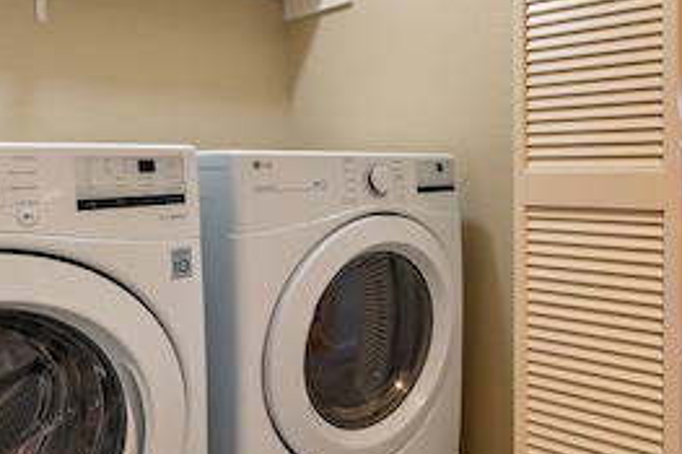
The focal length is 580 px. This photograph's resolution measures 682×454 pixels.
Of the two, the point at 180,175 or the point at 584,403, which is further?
the point at 584,403

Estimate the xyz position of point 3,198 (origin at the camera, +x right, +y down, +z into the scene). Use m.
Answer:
(-0.43, -0.05, 0.87)

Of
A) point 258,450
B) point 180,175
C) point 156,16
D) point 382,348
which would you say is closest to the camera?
point 180,175

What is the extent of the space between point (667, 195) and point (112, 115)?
152cm

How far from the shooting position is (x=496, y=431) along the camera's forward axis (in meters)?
1.56

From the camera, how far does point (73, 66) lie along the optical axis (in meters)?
1.75

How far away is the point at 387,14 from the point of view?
5.57 ft

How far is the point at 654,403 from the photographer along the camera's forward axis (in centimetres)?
109

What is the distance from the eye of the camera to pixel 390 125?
1727 mm

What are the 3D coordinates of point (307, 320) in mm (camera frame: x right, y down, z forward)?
(-45, 167, 1180)

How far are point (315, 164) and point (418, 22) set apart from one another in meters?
0.69

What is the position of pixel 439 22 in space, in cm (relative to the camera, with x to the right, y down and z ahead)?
(29, -58, 155)

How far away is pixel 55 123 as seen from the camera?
173 cm

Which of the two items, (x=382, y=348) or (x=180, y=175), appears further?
(x=382, y=348)

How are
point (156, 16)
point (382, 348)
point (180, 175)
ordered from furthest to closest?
point (156, 16) > point (382, 348) > point (180, 175)

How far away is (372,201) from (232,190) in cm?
31

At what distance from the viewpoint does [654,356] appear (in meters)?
1.08

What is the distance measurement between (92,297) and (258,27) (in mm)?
1371

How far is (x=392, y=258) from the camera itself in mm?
1399

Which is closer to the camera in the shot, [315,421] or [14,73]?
[315,421]

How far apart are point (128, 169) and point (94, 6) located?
103 centimetres

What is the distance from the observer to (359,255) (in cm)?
127

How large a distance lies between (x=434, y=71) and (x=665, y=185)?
2.48 feet
